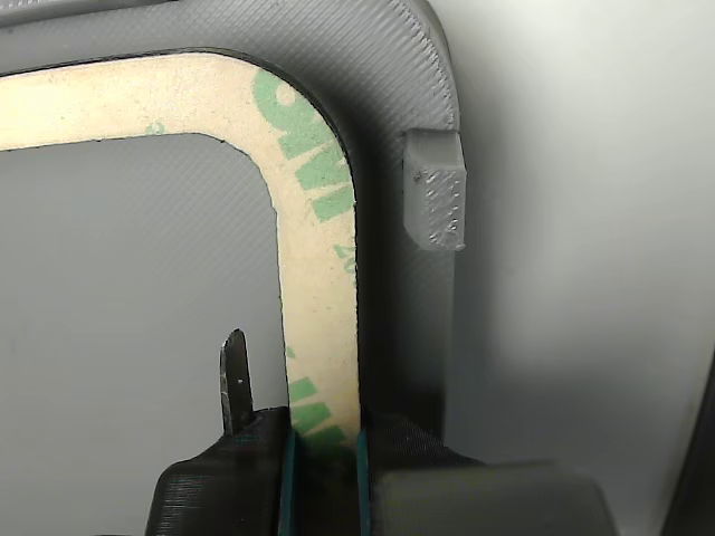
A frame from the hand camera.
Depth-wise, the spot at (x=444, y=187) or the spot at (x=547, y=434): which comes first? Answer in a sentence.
For the spot at (x=444, y=187) versus the spot at (x=547, y=434), closer to the camera is the spot at (x=444, y=187).
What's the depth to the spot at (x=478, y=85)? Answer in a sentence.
The estimated depth of the spot at (x=478, y=85) from the camera is 6.7 inches.
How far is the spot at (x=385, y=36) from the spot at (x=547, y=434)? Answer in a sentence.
The estimated distance from the spot at (x=547, y=434) to the spot at (x=385, y=36) is 5.3 inches.
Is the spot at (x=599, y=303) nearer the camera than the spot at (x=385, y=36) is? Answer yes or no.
no
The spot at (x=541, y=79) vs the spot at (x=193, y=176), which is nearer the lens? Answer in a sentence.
Of the spot at (x=541, y=79) and the spot at (x=193, y=176), the shallower in depth is the spot at (x=193, y=176).
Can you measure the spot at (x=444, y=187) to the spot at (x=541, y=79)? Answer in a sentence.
In the real scene, the spot at (x=444, y=187) and the spot at (x=541, y=79) are separated by 3.0 inches, point to point.
